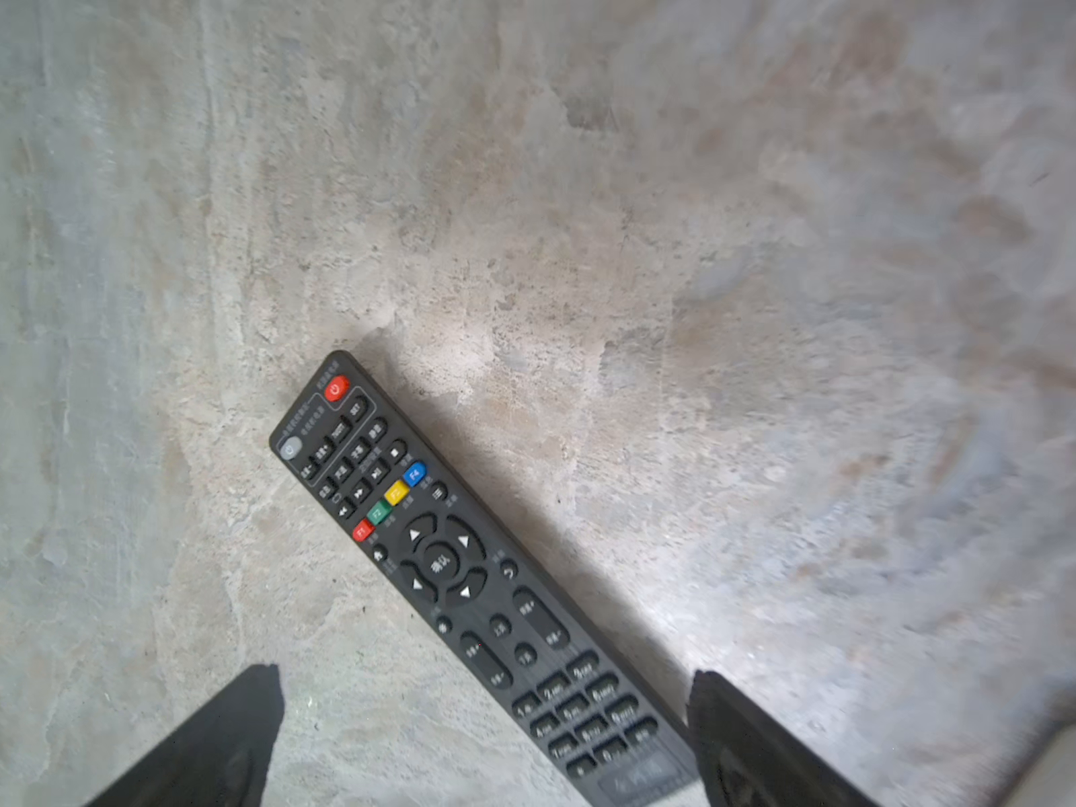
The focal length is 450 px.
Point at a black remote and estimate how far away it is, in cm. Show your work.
Pixel: (553, 670)
Edge pixels: (438, 633), (527, 553)
Apparent span = √((527 − 438)² + (633 − 553)²) = 120 px
True span ≈ 4.1 cm
Distance from the camera = focal length × true span ÷ apparent span = 450 × 4.1 ÷ 120 = 15.4 cm
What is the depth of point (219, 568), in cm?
19.9
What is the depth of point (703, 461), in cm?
13.8
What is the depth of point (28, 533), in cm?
22.6
